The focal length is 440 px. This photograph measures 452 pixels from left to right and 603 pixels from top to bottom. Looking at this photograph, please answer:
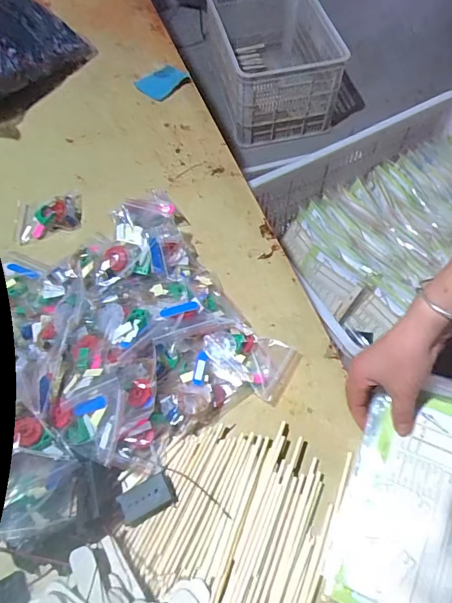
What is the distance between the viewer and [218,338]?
562 mm

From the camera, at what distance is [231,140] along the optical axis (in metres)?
1.848

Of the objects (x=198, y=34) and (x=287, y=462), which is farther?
(x=198, y=34)

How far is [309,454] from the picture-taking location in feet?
1.710

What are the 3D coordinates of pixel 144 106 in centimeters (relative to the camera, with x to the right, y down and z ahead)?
(-15.2, -36.3, 81.4)

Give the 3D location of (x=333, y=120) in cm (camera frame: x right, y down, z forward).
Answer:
(45.5, -76.4, 184.7)

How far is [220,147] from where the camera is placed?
759mm

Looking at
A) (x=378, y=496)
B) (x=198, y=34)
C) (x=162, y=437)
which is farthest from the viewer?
(x=198, y=34)

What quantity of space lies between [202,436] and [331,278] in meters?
0.519

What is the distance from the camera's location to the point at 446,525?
43.3 centimetres

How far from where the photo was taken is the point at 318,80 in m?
1.626

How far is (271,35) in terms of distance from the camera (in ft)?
6.516

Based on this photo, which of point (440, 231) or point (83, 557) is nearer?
point (83, 557)

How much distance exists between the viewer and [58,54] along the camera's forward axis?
2.686ft

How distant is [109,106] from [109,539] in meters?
0.711

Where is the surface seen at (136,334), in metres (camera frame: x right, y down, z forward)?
(-0.110, 0.041, 0.535)

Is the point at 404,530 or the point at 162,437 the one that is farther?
the point at 162,437

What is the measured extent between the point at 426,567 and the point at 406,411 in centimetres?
14.5

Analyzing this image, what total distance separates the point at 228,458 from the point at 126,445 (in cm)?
11.9

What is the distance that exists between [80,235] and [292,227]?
1.677ft

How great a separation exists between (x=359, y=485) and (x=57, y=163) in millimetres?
662

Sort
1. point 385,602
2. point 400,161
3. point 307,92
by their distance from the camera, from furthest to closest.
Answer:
1. point 307,92
2. point 400,161
3. point 385,602

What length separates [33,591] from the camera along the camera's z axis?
0.460 metres
